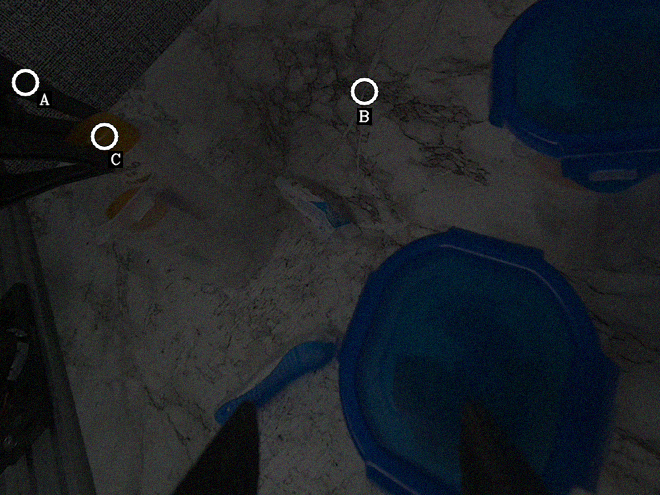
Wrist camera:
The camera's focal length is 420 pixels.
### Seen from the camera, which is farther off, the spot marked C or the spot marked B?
the spot marked B

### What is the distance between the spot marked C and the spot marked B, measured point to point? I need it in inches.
9.8 inches

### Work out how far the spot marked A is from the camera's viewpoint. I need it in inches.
9.9 inches

